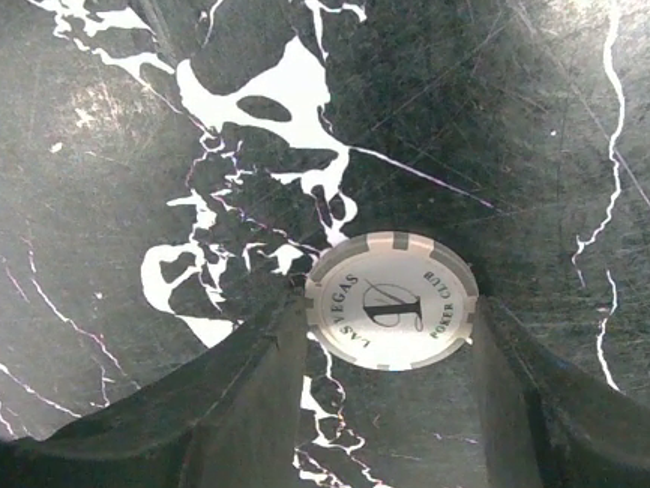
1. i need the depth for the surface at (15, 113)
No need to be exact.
130 millimetres
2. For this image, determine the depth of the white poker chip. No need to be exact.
144 millimetres
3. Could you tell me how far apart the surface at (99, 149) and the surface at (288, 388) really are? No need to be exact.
60 millimetres
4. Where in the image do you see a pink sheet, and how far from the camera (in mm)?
no pink sheet in view
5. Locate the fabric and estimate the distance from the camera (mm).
not in this picture
